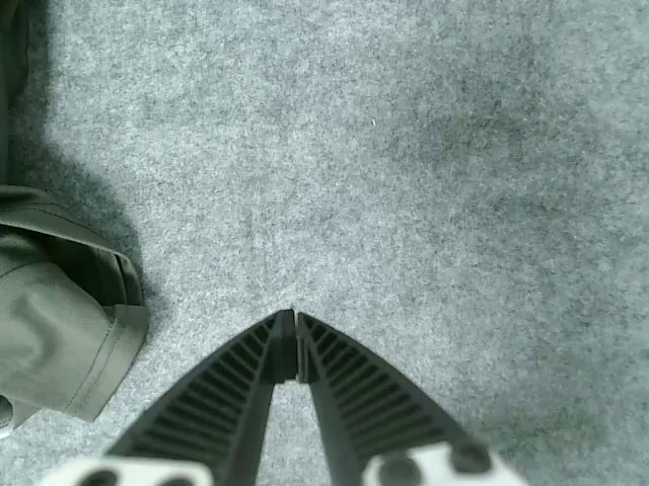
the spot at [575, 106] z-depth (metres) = 0.21
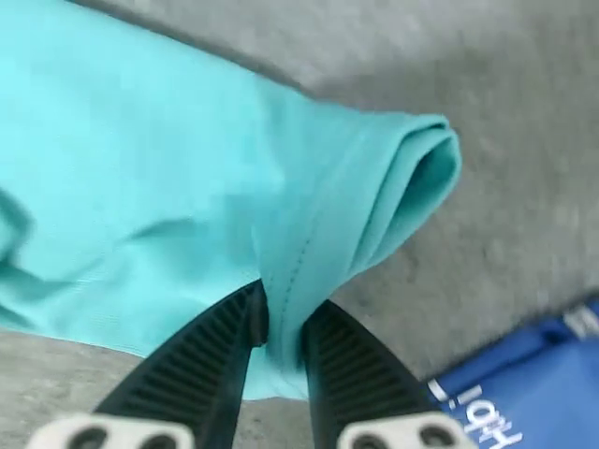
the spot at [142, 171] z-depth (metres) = 0.17
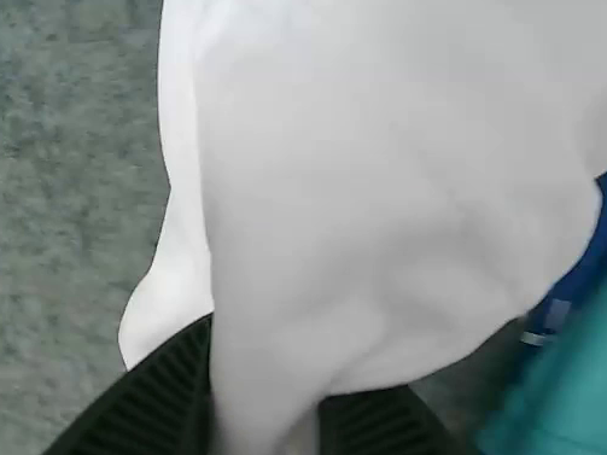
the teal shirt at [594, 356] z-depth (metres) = 0.19
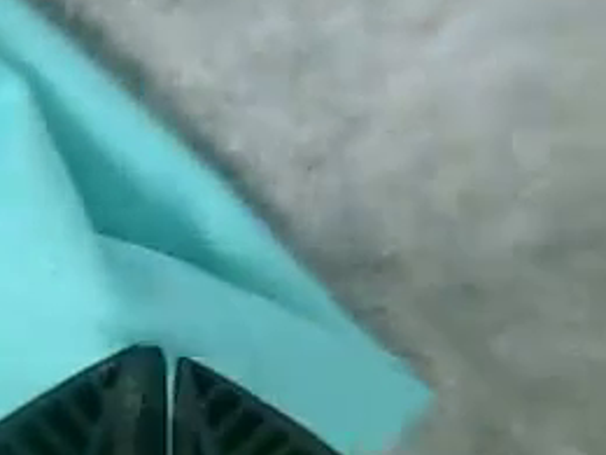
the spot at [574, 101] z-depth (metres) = 0.16
